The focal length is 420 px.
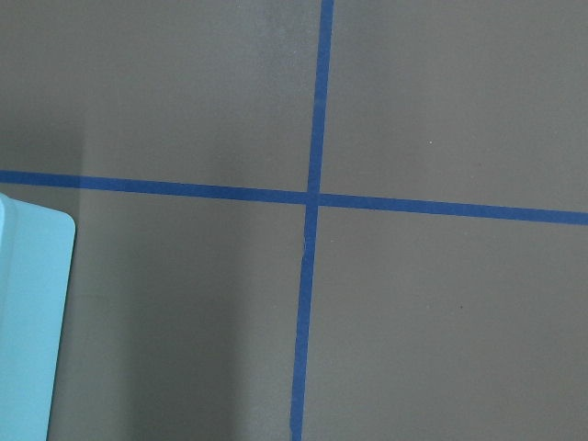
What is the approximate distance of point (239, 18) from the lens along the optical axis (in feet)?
1.144

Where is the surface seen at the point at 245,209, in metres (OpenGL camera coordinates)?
(-0.039, 0.007, -0.344)

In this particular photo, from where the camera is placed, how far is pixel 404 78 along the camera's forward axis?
34.9 centimetres

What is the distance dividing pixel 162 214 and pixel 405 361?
0.230 meters

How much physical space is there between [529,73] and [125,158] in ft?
1.113

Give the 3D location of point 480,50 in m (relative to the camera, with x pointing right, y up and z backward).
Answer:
(0.154, 0.139, -0.350)

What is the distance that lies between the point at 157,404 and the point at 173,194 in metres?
0.169

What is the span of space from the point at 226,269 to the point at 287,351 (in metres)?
0.082

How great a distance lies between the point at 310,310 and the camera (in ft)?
1.122

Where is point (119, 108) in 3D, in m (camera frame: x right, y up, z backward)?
(-0.142, 0.090, -0.345)

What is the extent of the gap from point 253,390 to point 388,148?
224 millimetres

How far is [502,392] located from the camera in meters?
0.342

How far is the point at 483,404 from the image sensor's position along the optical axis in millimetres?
341

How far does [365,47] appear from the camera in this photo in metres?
0.349

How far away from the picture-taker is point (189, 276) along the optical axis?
0.341m

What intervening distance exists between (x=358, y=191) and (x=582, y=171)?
185mm

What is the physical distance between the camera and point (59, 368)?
337 mm

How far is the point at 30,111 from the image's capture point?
0.344m
